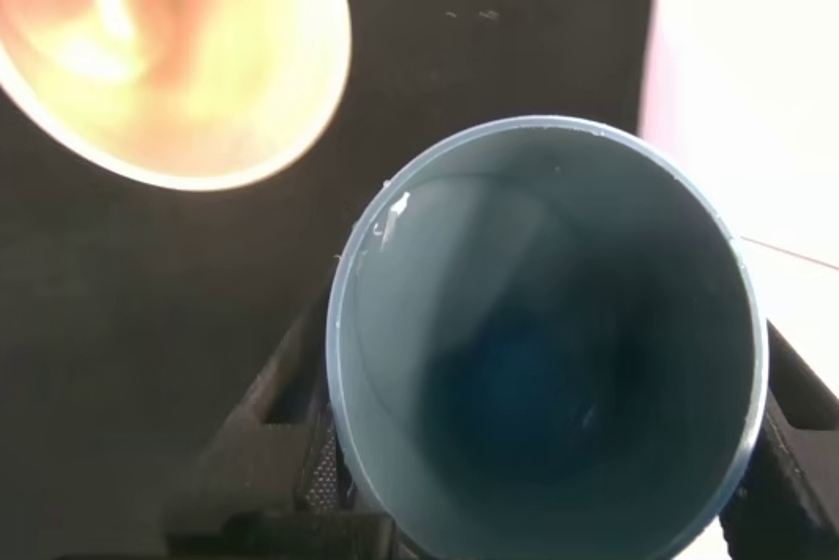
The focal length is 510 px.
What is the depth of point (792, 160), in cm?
42.5
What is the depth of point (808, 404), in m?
0.081
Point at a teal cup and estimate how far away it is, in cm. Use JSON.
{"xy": [546, 322], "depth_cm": 12.9}
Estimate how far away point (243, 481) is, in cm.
6.8
